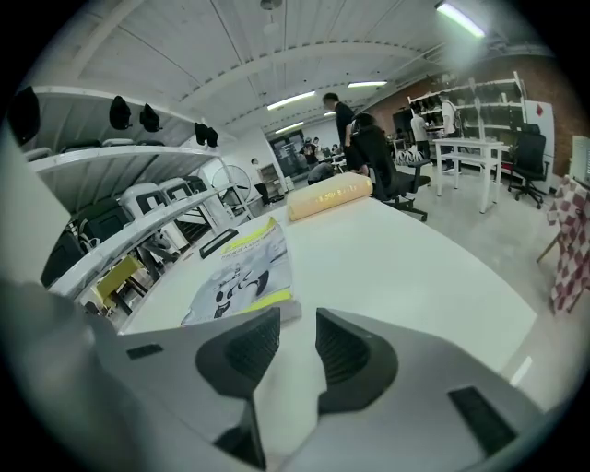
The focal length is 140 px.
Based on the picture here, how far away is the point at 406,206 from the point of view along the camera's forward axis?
53.94 inches

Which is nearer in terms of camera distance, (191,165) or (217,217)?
(191,165)

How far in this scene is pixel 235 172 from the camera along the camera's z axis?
2446 millimetres

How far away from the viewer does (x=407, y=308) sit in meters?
0.09

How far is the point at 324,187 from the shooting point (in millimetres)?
369

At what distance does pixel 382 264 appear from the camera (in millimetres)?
146

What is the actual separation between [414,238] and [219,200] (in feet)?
7.83

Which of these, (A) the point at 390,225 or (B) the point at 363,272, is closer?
(B) the point at 363,272

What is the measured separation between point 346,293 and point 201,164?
2.04 metres

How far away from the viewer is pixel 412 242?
5.87 inches

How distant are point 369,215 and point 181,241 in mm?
4447

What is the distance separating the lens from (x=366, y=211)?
25.9 cm

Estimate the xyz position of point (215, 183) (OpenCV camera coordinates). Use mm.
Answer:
(-1451, -982, 2165)

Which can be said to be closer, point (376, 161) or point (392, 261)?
point (392, 261)

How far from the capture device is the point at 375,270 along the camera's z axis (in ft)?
0.47

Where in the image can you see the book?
[241,277]

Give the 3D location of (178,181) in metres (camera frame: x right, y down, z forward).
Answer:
(-1.000, -0.490, 0.912)

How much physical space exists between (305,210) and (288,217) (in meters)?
0.08
